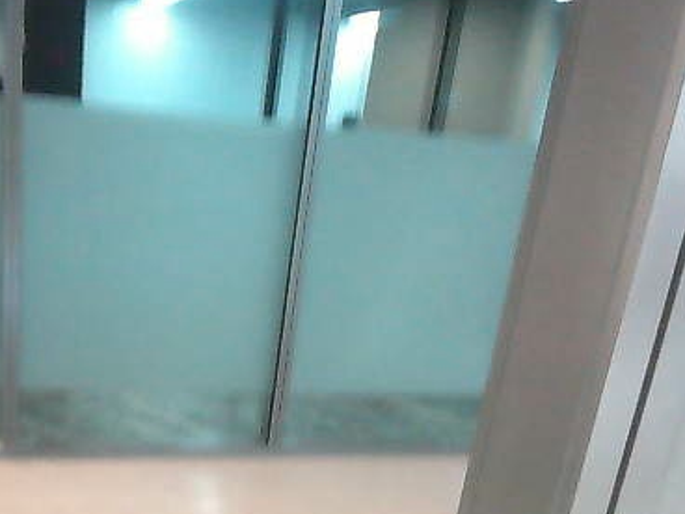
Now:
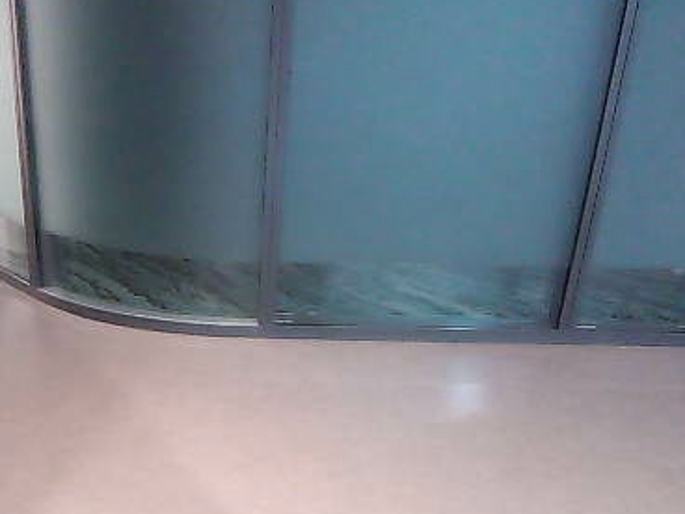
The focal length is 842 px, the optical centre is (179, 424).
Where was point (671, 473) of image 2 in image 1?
out of view
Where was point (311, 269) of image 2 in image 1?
[51, 393]
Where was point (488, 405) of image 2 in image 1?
out of view
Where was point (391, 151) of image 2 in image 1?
[118, 289]
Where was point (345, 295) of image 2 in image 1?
[83, 416]
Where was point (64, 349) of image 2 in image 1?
out of view
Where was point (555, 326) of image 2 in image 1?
[266, 441]
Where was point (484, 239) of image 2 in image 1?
[203, 366]
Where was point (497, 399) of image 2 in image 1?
[221, 512]
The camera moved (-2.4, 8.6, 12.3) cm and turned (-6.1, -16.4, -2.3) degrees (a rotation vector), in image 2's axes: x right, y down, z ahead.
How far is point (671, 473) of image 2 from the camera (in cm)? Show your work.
In image 1: out of view, so can't triangulate
Depth by eye: about 191.7 cm
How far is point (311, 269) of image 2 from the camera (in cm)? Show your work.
In image 1: (51, 393)
Lens distortion: small
Corrected for the turn = (51, 393) rotated by (6.1, 16.4, 2.3) degrees = (297, 302)
Parallax in y = 302 - 269 = 33 px
Pixels from centre = 302 - 424 = -122 px
Depth = (focal length * move down - pixels from centre * move ahead) / parallax = (842 * 8.6 - (-122) * 12.3) / 33 = (7241.2 - (-1500.6)) / 33 = 8741.8 / 33 = 264.9 cm
